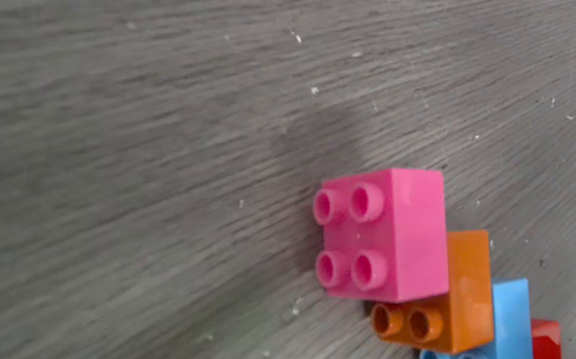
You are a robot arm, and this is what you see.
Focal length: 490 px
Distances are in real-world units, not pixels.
straight-line distance the spot at pixel (242, 281) to the spot at pixel (246, 98)	0.045 m
closest between the spot at pixel (402, 98) and the spot at pixel (51, 225)	The spot at pixel (51, 225)
which nearer the spot at pixel (157, 304) or the spot at pixel (359, 109)	The spot at pixel (157, 304)
the spot at pixel (451, 332) depth	0.123 m
the spot at pixel (51, 225) ↔ the spot at pixel (402, 98) distance	0.108 m
3D dist the spot at pixel (359, 109) to the spot at pixel (451, 332)	0.070 m
